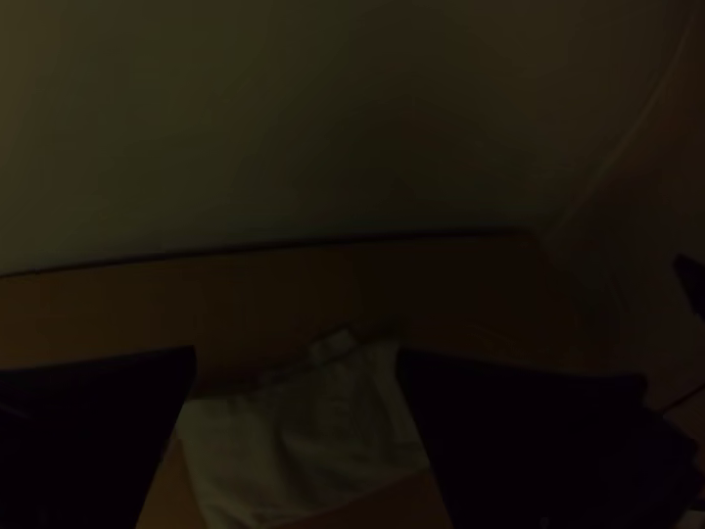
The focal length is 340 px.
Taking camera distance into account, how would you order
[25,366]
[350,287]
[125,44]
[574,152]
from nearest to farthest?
[125,44], [25,366], [350,287], [574,152]

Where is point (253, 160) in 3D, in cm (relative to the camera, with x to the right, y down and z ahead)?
(-12.5, -13.6, 41.0)

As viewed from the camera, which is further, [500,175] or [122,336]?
[500,175]

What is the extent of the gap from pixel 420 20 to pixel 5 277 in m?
0.725

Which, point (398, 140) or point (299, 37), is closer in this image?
point (299, 37)

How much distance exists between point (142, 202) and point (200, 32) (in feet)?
0.781

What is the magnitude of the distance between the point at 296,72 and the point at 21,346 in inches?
20.61

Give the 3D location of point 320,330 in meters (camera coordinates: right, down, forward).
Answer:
(-0.045, 0.096, 0.484)

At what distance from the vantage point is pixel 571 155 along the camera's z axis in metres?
0.704

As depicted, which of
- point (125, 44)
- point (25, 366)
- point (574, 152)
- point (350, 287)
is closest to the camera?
point (125, 44)

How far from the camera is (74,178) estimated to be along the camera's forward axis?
0.982 ft

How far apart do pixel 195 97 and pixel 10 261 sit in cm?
39.6

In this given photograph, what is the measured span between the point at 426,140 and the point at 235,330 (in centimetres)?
40.4

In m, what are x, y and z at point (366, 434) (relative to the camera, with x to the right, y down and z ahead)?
(0.025, 0.215, 0.393)

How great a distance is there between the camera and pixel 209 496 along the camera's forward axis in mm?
288

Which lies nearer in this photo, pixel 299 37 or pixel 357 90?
pixel 299 37

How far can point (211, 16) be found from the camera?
0.790ft

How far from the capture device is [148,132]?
0.311 meters

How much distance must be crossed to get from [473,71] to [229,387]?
55.1 cm

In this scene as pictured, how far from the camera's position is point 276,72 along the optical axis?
1.069 ft

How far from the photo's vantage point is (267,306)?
0.480 meters

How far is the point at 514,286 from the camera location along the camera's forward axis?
0.710m

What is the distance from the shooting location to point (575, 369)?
61.9 cm
